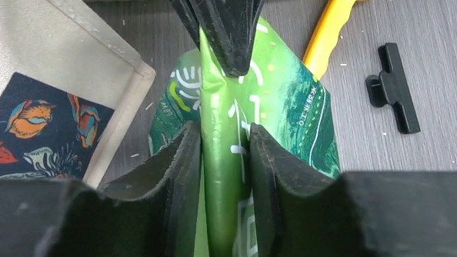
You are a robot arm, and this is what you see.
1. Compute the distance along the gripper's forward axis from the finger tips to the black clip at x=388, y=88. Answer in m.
~0.120 meters.
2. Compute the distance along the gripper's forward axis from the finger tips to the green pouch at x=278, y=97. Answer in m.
~0.026 meters.
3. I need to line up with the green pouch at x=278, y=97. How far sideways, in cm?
3.0 centimeters to the right.
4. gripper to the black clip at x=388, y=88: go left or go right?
Right.
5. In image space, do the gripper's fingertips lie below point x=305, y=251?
No.
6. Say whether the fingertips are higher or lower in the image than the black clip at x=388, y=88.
Lower.
